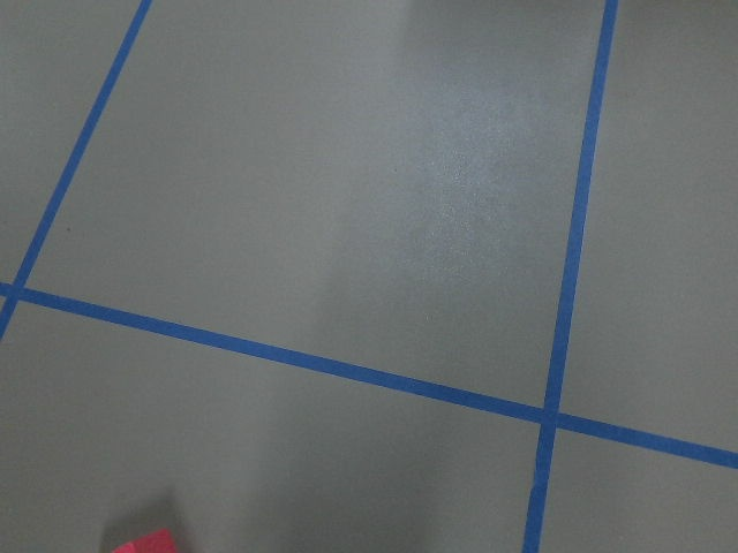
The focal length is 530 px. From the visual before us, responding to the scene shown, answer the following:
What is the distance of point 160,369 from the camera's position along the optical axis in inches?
14.98

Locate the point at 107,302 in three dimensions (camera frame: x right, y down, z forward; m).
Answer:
(-0.195, 0.021, 0.398)

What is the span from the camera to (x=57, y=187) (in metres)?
0.43

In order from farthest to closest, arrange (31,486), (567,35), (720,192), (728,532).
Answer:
(567,35) > (720,192) > (31,486) > (728,532)

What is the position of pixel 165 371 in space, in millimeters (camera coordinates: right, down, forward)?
(-146, 69, 380)

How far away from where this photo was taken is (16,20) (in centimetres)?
48.2

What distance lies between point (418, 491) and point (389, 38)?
1.171 ft

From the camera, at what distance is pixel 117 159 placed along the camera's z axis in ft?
1.42

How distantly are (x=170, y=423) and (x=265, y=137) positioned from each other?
0.23m

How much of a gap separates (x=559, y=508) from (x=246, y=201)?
0.31m

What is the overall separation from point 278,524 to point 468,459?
5.18 inches

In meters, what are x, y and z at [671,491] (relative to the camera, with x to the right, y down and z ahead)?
(0.192, 0.138, 0.337)

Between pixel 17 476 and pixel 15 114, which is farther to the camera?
pixel 15 114

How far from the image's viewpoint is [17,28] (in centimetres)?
47.9

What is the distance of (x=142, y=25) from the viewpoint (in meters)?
0.47

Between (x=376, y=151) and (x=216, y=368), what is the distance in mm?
204

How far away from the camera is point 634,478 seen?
34.1 centimetres

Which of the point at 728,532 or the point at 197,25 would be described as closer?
the point at 728,532

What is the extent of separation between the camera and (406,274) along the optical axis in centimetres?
38.9

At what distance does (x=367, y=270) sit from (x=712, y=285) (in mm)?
243

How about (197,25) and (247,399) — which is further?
(197,25)

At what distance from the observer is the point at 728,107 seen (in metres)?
0.41

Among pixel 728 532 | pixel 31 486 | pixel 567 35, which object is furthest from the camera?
pixel 567 35
